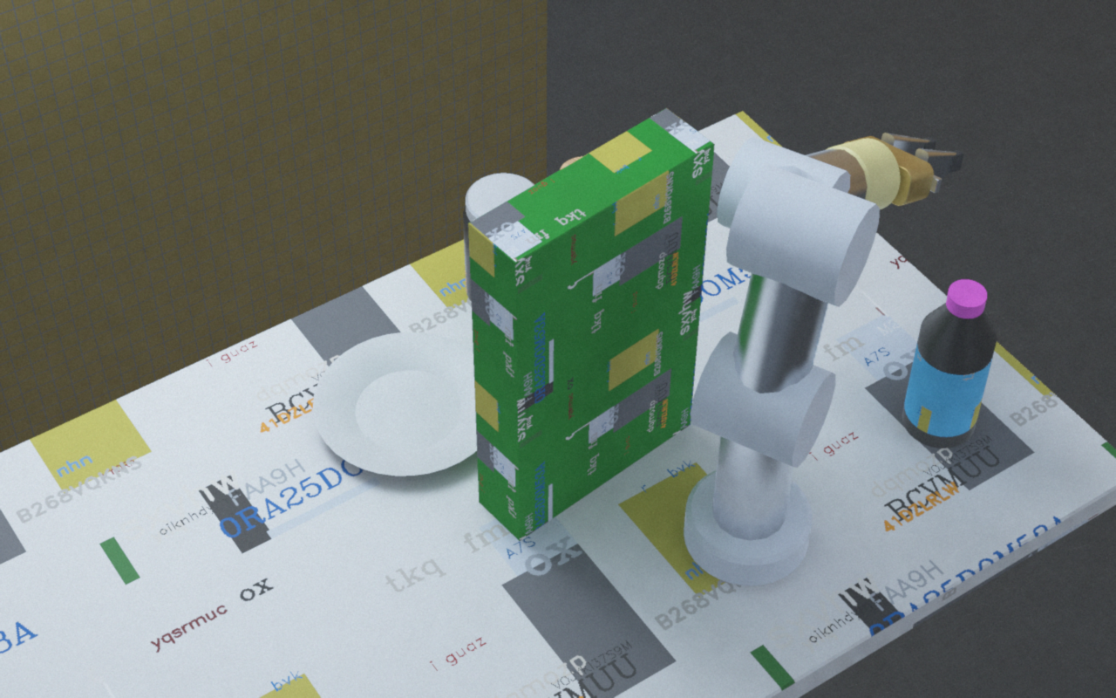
Which is the more faraway one, point (93, 174) or the plate at (399, 404)? Answer in JSON.
Answer: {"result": "point (93, 174)"}
Which is the more faraway one, point (1003, 327) or the box at (588, 319)? Answer in JSON.
Answer: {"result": "point (1003, 327)"}
Which is the more faraway one, point (876, 666) or the bottle at (950, 368)? Answer in JSON.
Answer: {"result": "point (876, 666)"}
